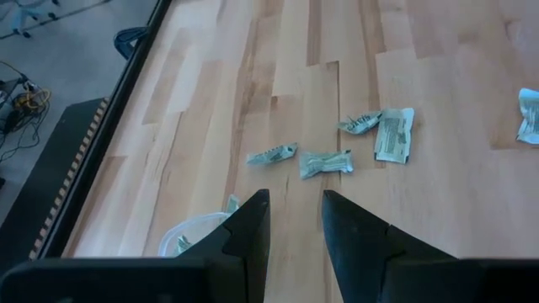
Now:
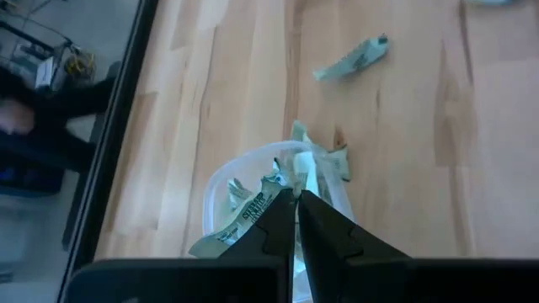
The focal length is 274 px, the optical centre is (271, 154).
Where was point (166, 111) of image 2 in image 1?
[132, 174]
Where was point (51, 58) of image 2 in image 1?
[1, 92]
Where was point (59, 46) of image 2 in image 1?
[12, 82]
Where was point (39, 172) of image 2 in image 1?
out of view
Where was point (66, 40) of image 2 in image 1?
[22, 77]
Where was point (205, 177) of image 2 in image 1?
[159, 231]
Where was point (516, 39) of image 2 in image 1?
[362, 157]
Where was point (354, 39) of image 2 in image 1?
[276, 141]
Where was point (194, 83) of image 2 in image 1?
[159, 154]
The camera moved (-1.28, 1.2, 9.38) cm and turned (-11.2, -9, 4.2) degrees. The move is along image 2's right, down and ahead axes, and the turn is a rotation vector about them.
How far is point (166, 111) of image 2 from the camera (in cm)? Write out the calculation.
Same point in image 1: (132, 174)
Lens distortion: small
With the camera's turn undone = (132, 174) rotated by (11.2, 9, -4.2) degrees = (182, 129)
Shift in y = 129 - 111 = 18 px
Pixels from centre = 129 - 154 = -25 px
Depth = (focal length * move down - pixels from centre * move ahead) / shift = (274 * 1.2 - (-25) * 9.38) / 18 = (328.8 - (-234.5)) / 18 = 563.3 / 18 = 31.3 cm
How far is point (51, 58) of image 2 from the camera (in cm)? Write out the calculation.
Same point in image 1: (1, 92)
Lens distortion: small
With the camera's turn undone = (1, 92) rotated by (11.2, 9, -4.2) degrees = (59, 62)
Shift in x = 59 - 51 = 8 px, too small to triangulate
Depth: about 259.2 cm
